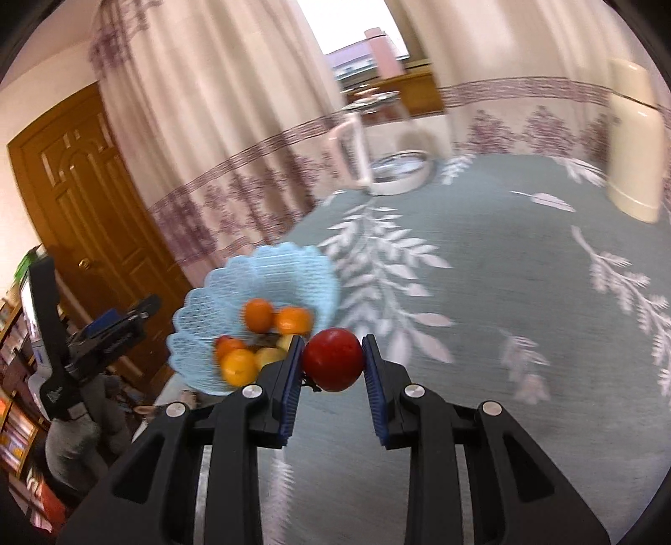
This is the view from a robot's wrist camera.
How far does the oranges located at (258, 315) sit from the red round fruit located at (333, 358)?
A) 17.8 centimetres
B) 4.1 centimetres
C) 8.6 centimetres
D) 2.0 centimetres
A
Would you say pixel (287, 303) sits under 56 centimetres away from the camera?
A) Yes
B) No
A
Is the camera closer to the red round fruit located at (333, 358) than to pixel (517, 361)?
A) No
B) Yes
B
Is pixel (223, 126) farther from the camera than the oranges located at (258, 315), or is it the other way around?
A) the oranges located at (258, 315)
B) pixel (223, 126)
B
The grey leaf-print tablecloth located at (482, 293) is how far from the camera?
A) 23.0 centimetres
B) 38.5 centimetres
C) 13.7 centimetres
A
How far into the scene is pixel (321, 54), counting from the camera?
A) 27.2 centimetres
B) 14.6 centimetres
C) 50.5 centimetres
C
